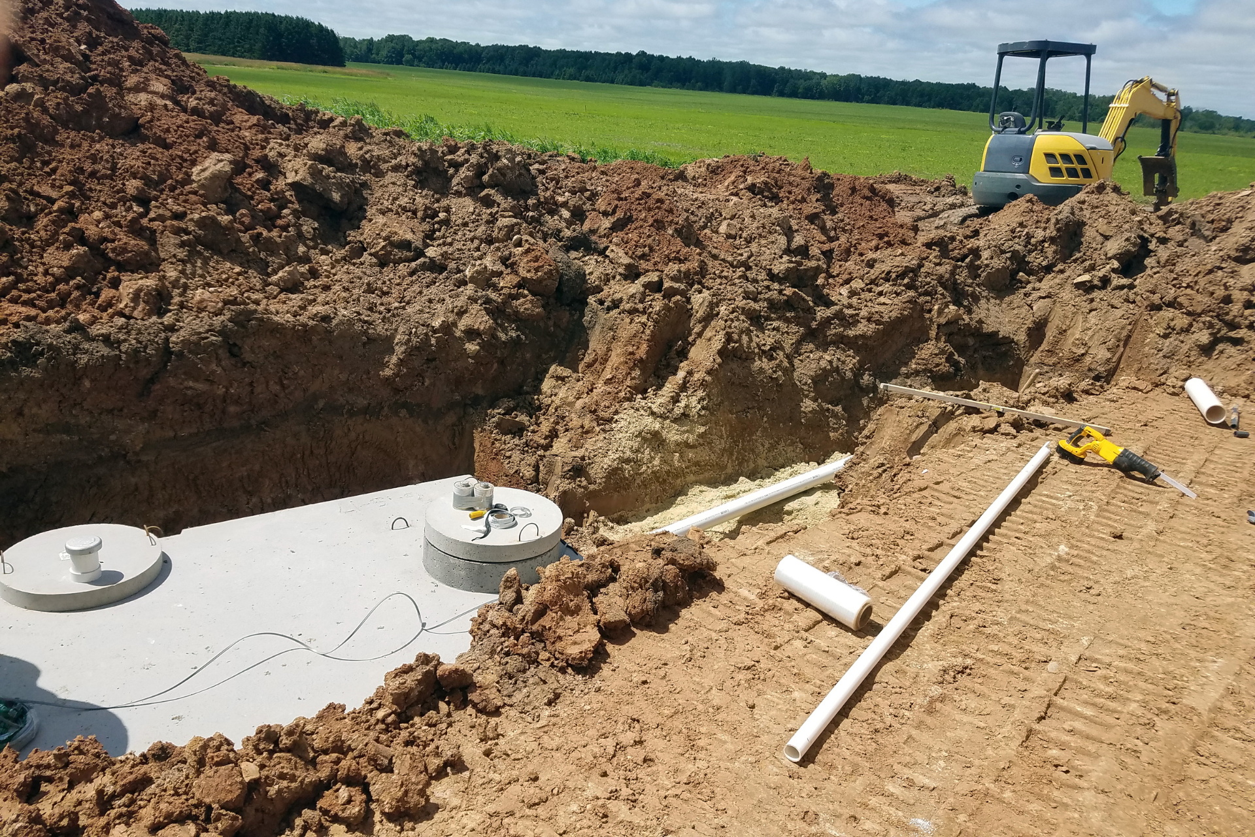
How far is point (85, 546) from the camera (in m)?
5.53
